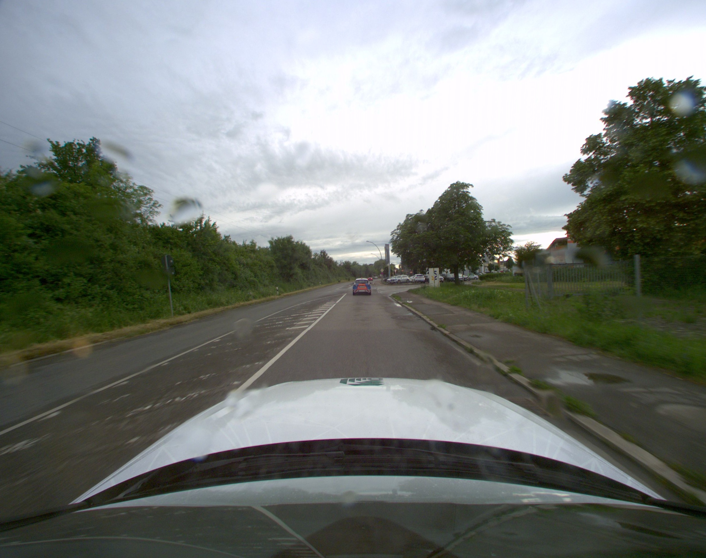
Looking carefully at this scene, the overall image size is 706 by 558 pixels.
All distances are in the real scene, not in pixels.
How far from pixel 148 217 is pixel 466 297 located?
2139cm

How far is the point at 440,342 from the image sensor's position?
6.19 metres

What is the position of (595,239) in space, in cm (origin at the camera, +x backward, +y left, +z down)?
(-1712, -1540, -243)

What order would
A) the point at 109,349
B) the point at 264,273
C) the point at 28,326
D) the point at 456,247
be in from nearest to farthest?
the point at 109,349 → the point at 28,326 → the point at 456,247 → the point at 264,273

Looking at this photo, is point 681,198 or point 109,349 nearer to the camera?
point 109,349

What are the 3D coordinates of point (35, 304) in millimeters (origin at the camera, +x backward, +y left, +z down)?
(-9369, 11448, 934)

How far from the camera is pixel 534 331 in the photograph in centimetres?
654

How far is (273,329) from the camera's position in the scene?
8.05m

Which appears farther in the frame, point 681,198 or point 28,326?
point 681,198

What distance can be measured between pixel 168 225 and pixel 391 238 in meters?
21.5

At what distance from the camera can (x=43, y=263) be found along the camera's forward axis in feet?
33.3

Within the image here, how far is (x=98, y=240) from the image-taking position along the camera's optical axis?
44.7 feet

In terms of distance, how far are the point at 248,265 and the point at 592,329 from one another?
1266 inches

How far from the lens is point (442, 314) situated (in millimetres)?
9694

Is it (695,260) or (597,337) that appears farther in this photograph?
(695,260)

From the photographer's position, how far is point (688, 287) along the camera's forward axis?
40.7 ft

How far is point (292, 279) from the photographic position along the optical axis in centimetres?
4441

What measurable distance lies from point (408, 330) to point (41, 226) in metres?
17.0

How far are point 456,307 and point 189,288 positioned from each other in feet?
54.9

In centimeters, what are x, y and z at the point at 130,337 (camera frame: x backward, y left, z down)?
(-873, 750, 196)

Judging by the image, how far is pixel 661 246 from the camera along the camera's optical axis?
13.4m

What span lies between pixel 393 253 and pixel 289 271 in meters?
18.7

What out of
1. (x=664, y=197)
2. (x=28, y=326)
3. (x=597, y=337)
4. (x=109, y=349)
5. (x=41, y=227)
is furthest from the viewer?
(x=664, y=197)
